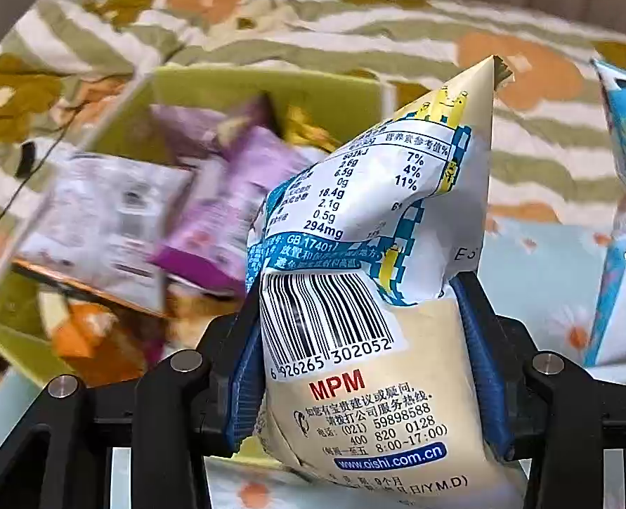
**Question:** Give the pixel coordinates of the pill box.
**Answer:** I can't see the pill box here.

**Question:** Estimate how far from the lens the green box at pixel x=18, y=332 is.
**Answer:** It's about 28.5cm away.

